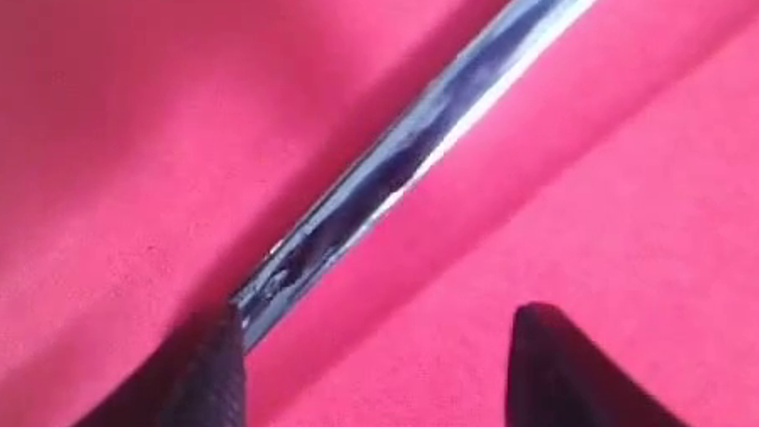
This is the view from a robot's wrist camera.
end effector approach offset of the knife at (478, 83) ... 1.4 in
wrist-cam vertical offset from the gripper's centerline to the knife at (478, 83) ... up: 1.3 in
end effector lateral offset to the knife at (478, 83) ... right: 0.7 in
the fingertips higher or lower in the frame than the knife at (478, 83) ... lower
